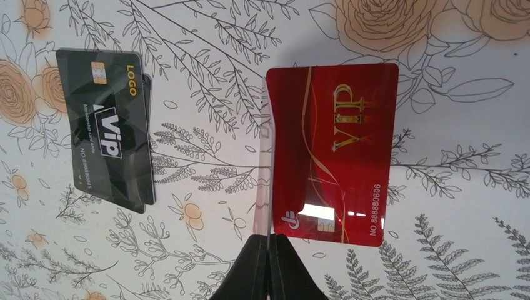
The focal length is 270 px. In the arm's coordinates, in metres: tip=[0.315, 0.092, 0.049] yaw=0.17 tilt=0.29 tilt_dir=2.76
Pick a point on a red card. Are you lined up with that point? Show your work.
Red card: pixel (332, 101)
Spot straight below the gripper: (292, 197)
Error right in the image ≈ 0.016 m
Error up in the image ≈ 0.047 m
Image right, in the arm's axes = (cos(yaw), sin(yaw)) = (cos(0.17), sin(0.17)) = (0.986, 0.169)
Image up, in the arm's axes = (-sin(yaw), cos(yaw)) = (-0.169, 0.986)
Move = error right × image right + error up × image up = 0.016 × (0.986, 0.169) + 0.047 × (-0.169, 0.986) = (0.008, 0.049) m
Goal = tip + move = (0.315, 0.092) + (0.008, 0.049) = (0.323, 0.141) m
Distance to move = √(0.008² + 0.049²) = 0.050 m
Lined up (within 0.02 m)? 0.050 ≥ 0.02, so no
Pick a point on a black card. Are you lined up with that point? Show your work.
Black card: pixel (102, 76)
Spot straight below the gripper: (292, 197)
Error right in the image ≈ -0.103 m
Error up in the image ≈ 0.059 m
Image right, in the arm's axes = (cos(yaw), sin(yaw)) = (cos(0.17), sin(0.17)) = (0.986, 0.169)
Image up, in the arm's axes = (-sin(yaw), cos(yaw)) = (-0.169, 0.986)
Move = error right × image right + error up × image up = -0.103 × (0.986, 0.169) + 0.059 × (-0.169, 0.986) = (-0.112, 0.041) m
Goal = tip + move = (0.315, 0.092) + (-0.112, 0.041) = (0.203, 0.133) m
Distance to move = √((-0.112)² + 0.041²) = 0.119 m
Lined up (within 0.02 m)? 0.119 ≥ 0.02, so no
